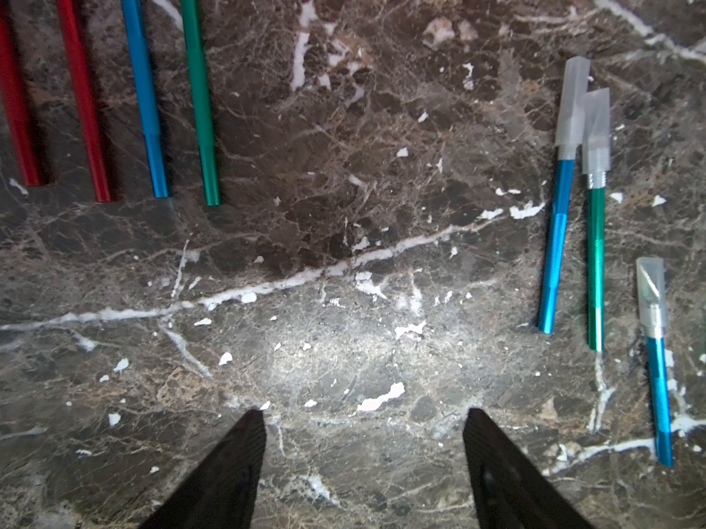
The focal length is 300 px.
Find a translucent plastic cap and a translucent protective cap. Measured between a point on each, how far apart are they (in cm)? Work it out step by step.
Translucent plastic cap: at (650, 265), depth ~ 17.8 cm
Translucent protective cap: at (571, 114), depth ~ 15.7 cm
Gap across the image ~ 9.8 cm
Depth gap = 17.8 - 15.7 = 2.1 cm
Straight-line distance = sqrt(gap across the image**2 + depth gap**2) = sqrt(9.8**2 + 2.1**2) = 10.0 cm
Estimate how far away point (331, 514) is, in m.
0.190
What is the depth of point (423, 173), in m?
0.163
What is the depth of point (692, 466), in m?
0.215
